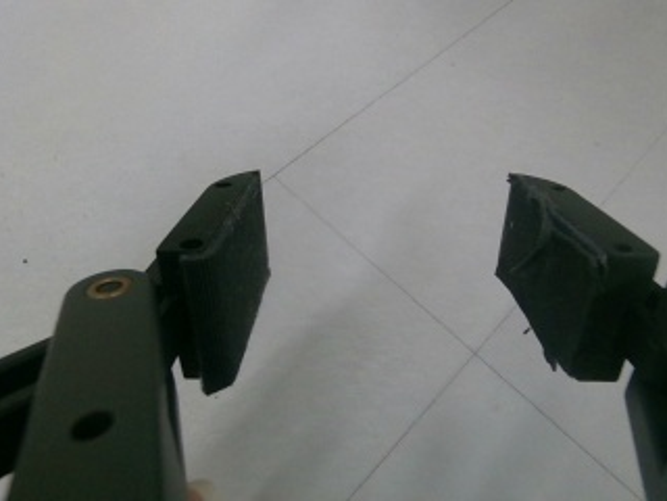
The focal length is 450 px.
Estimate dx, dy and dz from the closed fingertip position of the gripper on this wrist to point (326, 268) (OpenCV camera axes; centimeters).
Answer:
(-1.2, 1.0, 4.0)

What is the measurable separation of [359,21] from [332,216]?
0.348 feet

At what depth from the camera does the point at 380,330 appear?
0.448ft

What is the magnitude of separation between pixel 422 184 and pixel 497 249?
35mm

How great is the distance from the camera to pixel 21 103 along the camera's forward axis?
0.609 ft

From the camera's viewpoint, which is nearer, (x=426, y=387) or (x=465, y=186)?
(x=426, y=387)

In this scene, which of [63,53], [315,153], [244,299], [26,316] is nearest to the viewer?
[244,299]

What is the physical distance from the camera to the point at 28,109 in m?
0.18

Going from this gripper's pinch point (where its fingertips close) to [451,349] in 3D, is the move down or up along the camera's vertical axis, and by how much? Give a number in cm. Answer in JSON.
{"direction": "down", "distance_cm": 3.4}

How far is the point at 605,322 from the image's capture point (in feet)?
0.25

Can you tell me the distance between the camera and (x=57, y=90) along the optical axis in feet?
0.62

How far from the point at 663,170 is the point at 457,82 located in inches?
3.38

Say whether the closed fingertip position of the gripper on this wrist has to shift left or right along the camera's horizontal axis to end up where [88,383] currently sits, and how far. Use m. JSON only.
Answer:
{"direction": "left", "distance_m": 0.041}

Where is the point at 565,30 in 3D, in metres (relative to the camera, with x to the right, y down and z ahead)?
(0.107, -0.101, 0.202)

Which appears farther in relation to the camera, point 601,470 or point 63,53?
point 63,53

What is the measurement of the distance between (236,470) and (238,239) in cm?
6.7

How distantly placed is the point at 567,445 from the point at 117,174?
0.559 feet

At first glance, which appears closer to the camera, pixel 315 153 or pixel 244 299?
pixel 244 299

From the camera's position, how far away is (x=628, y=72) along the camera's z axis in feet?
0.62

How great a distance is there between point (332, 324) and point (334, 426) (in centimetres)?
2.9

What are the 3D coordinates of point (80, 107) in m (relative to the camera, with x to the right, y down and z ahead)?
(-0.101, -0.057, 0.184)

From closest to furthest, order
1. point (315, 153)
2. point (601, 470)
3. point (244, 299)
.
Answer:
point (244, 299) → point (601, 470) → point (315, 153)

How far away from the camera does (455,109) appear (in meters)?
0.18

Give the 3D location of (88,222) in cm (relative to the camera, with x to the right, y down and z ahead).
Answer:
(-8.4, -1.0, 15.8)

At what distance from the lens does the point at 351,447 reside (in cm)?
12.1

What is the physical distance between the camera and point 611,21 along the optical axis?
0.670ft

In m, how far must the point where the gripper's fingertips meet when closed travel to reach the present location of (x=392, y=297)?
0.04
